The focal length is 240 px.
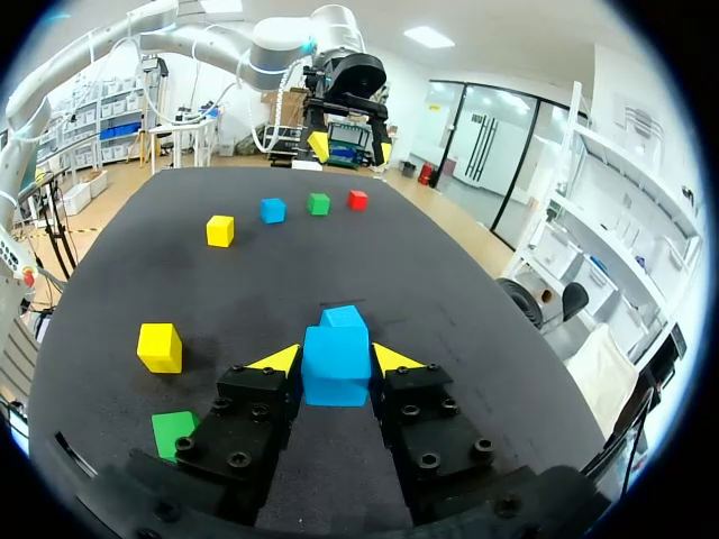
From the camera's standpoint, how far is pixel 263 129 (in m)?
3.381

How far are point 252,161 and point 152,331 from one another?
3.662 m

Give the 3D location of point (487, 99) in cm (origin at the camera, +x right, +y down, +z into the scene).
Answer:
(242.0, -272.5, 275.2)

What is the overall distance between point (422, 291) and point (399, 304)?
52 mm

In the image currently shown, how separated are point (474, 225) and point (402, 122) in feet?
8.687

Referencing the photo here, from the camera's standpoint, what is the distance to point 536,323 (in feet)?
2.321

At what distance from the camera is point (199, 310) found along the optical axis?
198 millimetres

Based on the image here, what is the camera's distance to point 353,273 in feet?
0.998

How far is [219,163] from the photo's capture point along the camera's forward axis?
9.561 ft

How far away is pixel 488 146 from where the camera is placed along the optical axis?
302.2 centimetres

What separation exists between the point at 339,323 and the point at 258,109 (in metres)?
4.171

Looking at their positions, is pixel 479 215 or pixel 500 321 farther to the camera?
pixel 479 215

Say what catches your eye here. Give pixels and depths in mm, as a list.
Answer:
- held cube (335, 362): 92 mm

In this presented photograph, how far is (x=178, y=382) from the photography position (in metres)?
0.135

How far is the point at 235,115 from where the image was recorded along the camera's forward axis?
3084 millimetres

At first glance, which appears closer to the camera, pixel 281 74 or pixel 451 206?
pixel 281 74

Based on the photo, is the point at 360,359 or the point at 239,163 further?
the point at 239,163

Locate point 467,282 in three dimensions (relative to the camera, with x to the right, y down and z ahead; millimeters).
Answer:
(205, 36, 353)
